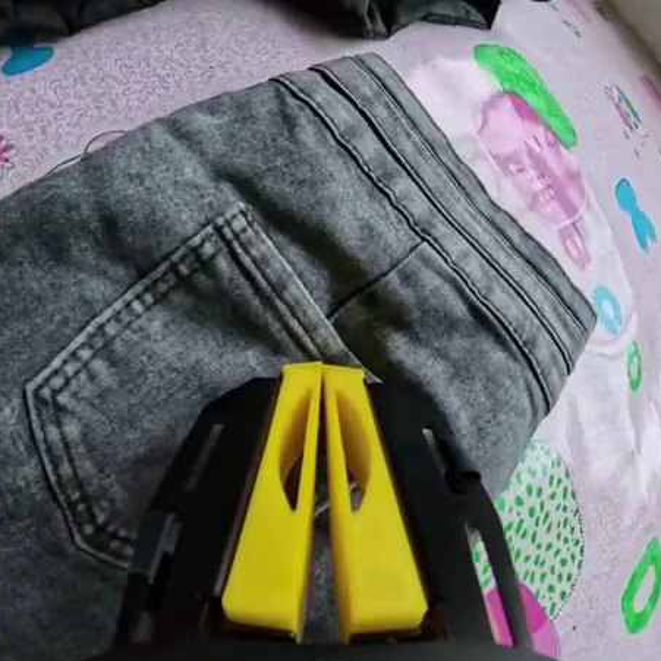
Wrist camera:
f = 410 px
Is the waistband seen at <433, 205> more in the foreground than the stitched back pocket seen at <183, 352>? no
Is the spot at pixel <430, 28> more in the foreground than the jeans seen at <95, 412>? no
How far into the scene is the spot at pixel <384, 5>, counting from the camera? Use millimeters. 258
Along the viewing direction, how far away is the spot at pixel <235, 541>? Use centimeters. 6.6
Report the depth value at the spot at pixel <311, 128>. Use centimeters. 17.1
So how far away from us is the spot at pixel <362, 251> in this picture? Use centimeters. 16.6
